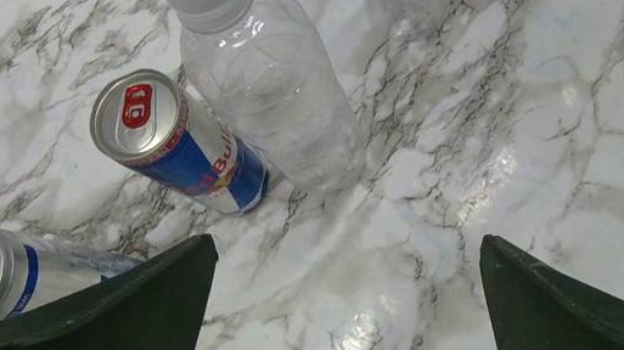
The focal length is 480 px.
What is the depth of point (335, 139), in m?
0.283
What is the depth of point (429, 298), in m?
0.325
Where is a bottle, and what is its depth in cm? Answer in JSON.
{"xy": [256, 58], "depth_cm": 19.8}
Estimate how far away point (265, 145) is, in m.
0.252
